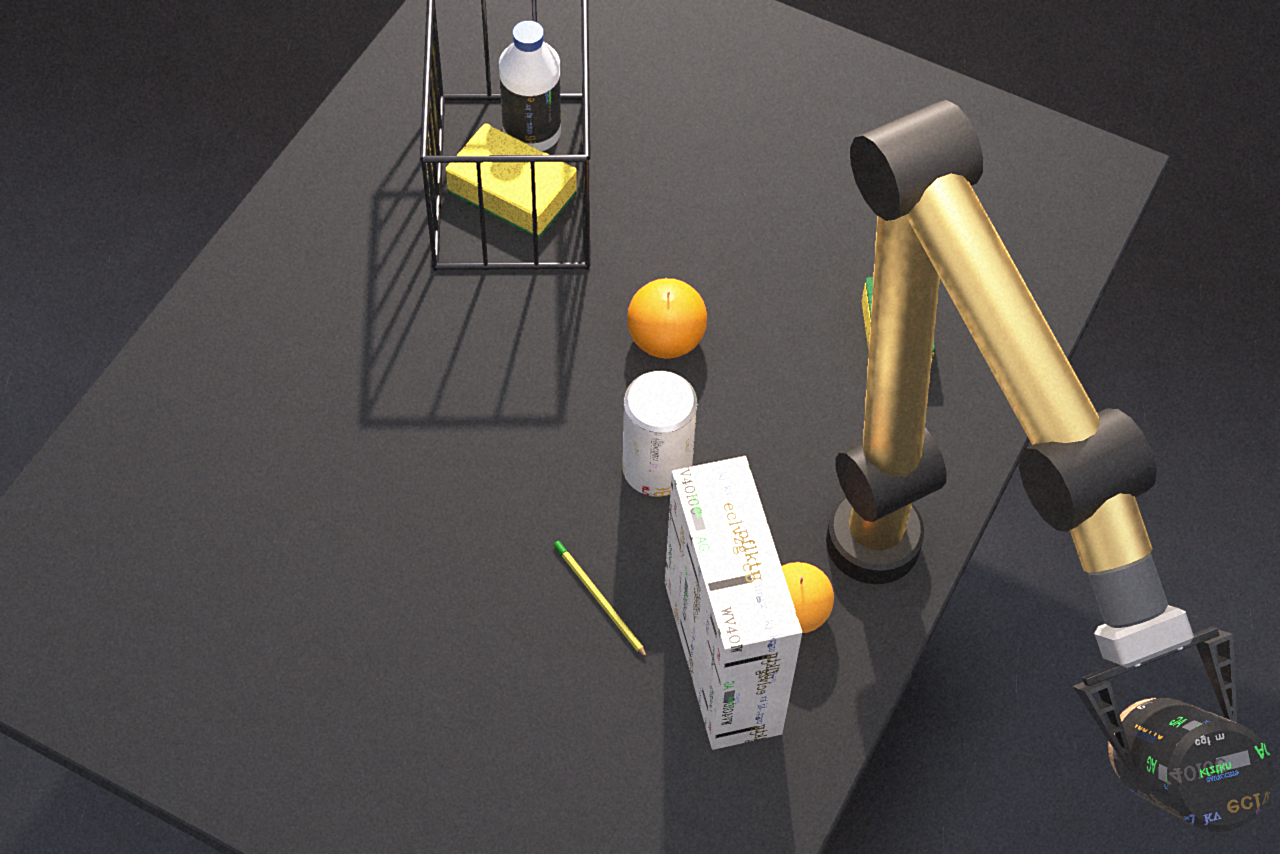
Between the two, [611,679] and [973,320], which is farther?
[611,679]

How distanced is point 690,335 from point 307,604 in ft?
1.46

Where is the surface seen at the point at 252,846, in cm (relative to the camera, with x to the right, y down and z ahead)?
(-32.9, 35.6, 171.4)

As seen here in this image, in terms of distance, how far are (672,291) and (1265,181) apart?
1.34 m

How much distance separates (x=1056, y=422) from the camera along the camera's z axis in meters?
1.45

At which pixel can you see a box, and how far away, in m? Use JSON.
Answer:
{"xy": [730, 602], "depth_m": 1.621}

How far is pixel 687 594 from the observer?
1.73 metres

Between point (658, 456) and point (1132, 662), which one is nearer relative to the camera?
point (1132, 662)

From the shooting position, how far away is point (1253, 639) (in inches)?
99.85

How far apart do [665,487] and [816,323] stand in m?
0.26

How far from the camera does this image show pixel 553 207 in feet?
6.75

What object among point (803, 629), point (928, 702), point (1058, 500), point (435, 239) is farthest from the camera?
point (928, 702)

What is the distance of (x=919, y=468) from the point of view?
5.711ft

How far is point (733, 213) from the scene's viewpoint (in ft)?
6.85

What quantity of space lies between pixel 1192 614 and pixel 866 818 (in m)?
0.51

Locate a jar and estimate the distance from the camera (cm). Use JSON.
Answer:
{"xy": [1194, 764], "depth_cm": 141.7}

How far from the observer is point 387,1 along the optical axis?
3.09 m

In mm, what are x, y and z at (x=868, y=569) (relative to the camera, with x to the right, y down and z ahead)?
(207, 129, 1834)

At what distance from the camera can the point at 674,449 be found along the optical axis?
6.016ft
